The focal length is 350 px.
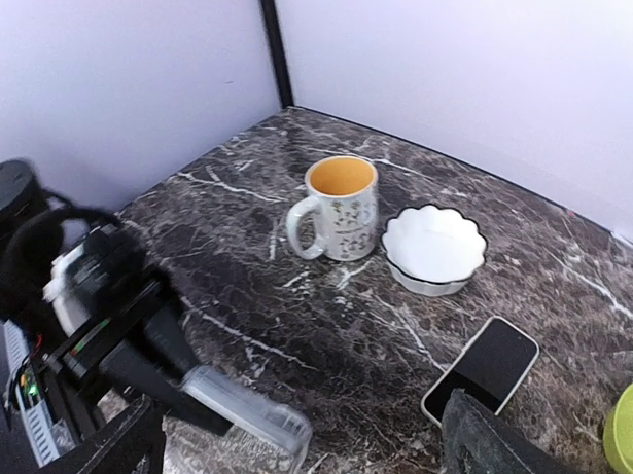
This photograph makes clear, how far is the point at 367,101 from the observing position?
74.0 cm

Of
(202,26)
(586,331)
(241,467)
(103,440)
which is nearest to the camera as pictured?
(103,440)

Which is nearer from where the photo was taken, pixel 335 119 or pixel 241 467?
pixel 241 467

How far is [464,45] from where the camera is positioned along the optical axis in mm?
504

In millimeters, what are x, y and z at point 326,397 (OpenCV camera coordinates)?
(12, 173, 355)

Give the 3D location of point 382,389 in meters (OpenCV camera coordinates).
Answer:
(0.072, 0.164, 0.353)

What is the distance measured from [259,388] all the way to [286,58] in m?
0.784

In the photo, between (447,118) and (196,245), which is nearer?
(196,245)

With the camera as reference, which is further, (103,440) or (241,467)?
(241,467)

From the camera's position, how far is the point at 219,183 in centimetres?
66.3

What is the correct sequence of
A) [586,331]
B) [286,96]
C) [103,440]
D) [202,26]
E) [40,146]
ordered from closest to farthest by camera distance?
[103,440] → [586,331] → [40,146] → [202,26] → [286,96]

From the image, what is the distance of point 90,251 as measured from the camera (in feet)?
0.412

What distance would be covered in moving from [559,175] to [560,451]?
1.458 feet

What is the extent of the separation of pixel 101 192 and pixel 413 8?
2.354 ft

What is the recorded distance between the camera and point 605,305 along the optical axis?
1.209 feet

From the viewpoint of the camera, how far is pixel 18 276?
0.563 ft

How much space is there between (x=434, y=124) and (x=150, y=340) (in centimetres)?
64.0

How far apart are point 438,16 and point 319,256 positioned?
0.455 meters

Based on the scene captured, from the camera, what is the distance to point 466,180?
583 mm

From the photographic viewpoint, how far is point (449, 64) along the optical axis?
54.7cm

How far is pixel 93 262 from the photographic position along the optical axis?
0.409 feet

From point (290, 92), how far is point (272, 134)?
201 mm

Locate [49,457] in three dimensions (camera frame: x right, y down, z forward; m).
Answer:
(-0.339, 0.282, 0.298)
